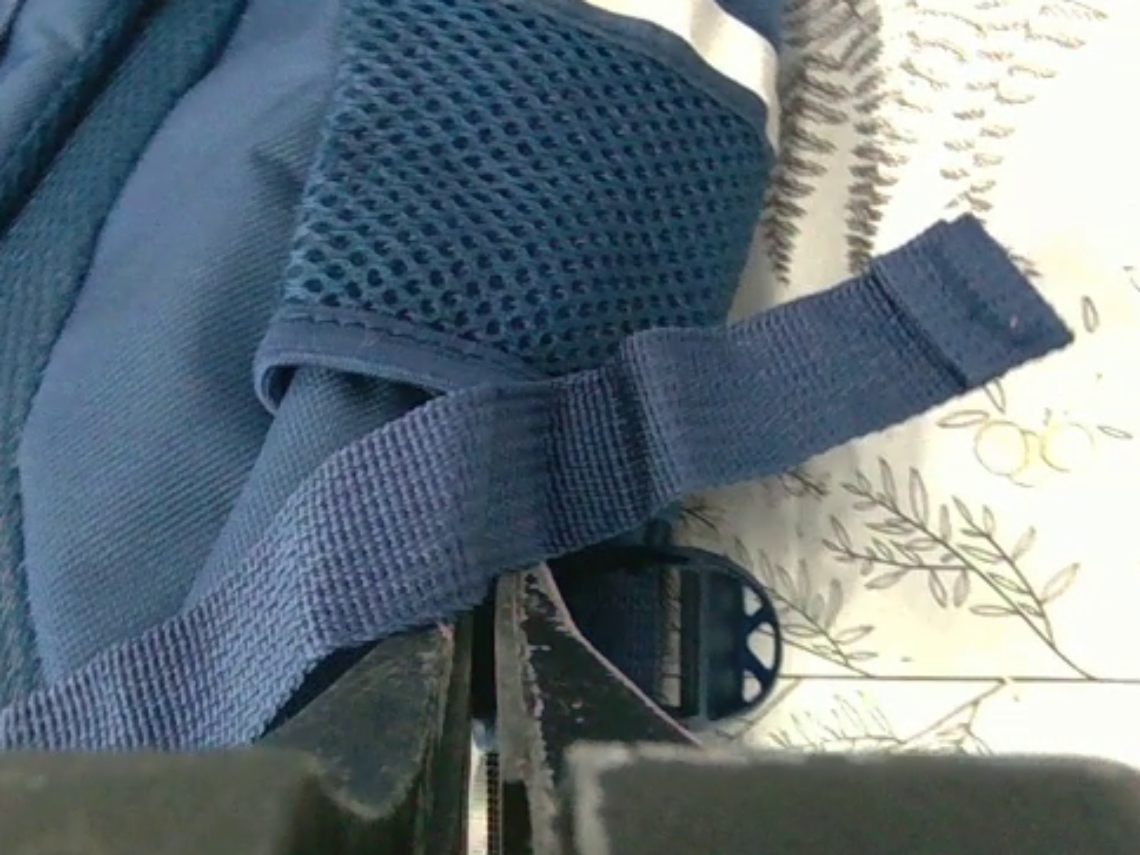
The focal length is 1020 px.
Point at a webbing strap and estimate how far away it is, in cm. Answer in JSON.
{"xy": [514, 472], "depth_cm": 12.9}
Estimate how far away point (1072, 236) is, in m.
0.166
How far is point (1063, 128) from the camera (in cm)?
16.7
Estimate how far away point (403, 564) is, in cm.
11.7
